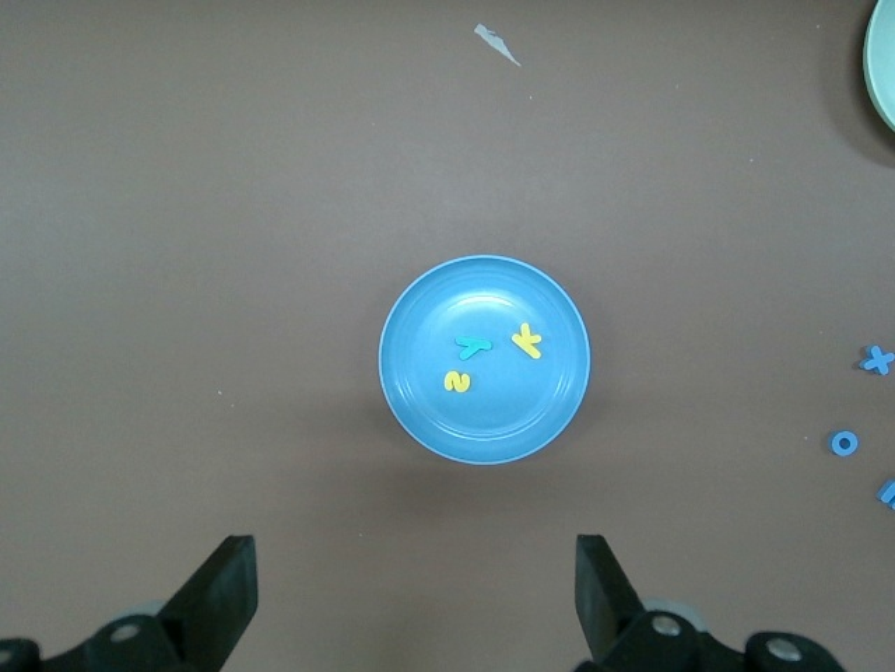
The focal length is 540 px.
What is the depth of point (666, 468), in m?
0.539
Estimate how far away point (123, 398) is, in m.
0.545
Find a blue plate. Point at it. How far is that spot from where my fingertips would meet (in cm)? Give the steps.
Where the fingertips would meet: at (417, 547), depth ≈ 16.4 cm
Blue plate: at (483, 346), depth ≈ 52.3 cm
Forward = object depth - fingertip depth = 52.3 - 16.4 = 35.9 cm
Right of the fingertips ≈ 4.0 cm
Down from the fingertips ≈ -5.8 cm
Total distance = √(forward² + right² + down²) = √(35.9² + 4.0² + (-5.8)²) = 36.6 cm
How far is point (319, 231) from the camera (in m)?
0.525
